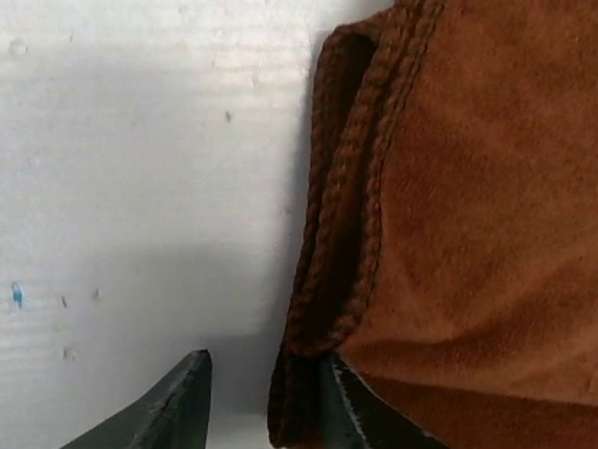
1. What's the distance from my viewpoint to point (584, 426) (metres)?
0.177m.
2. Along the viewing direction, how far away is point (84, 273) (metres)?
0.136m.
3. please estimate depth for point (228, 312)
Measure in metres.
0.148m.
